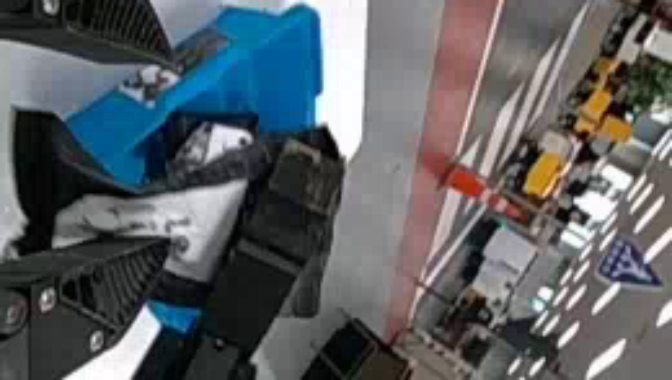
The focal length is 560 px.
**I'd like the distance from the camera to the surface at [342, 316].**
506.7 centimeters

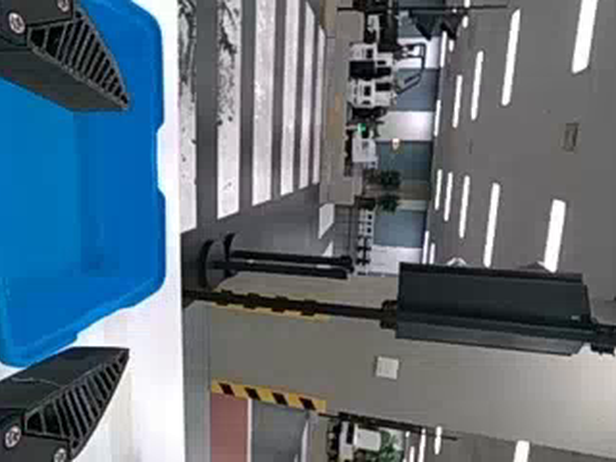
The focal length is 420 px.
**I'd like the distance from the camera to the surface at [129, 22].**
43.0 centimeters

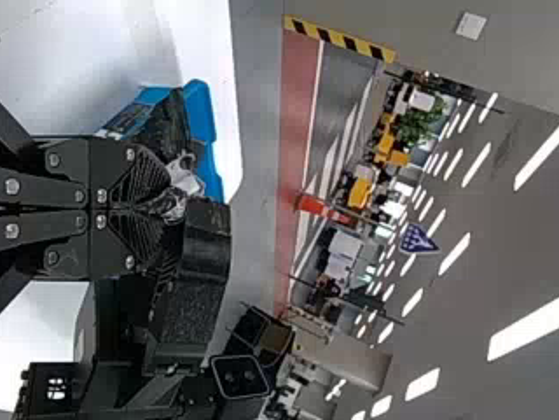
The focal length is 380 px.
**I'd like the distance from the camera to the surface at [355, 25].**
238.6 centimeters

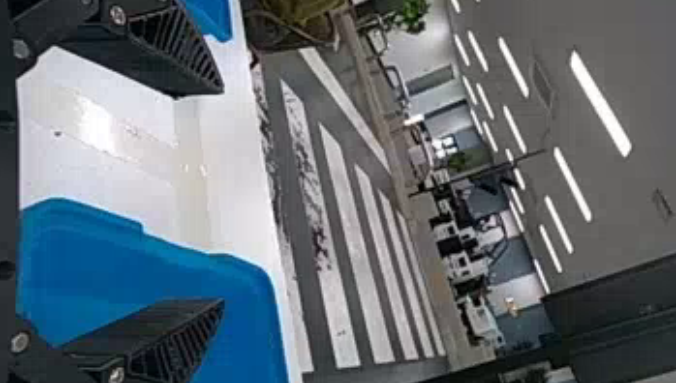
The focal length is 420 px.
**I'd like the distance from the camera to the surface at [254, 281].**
40.7 centimeters

